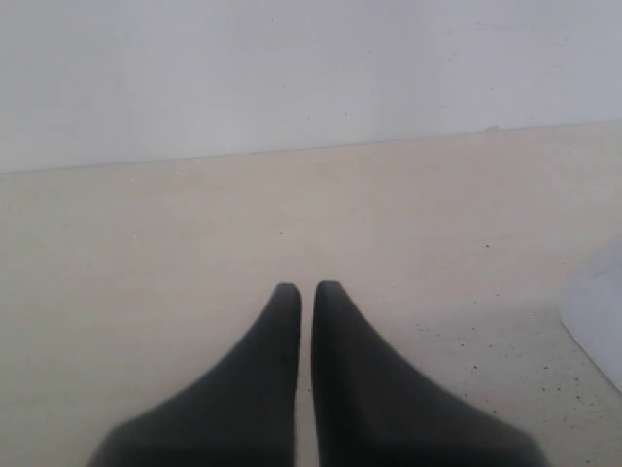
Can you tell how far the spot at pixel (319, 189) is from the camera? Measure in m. It's 0.613 meters away.
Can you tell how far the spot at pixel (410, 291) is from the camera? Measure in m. It's 0.432 meters away.
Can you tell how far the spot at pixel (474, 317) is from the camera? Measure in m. It's 0.399 meters away.
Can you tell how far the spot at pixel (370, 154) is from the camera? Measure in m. It's 0.703 meters away.
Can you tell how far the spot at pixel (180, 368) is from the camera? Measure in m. It's 0.371 meters away.
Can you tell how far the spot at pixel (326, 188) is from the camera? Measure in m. It's 0.615 meters away.
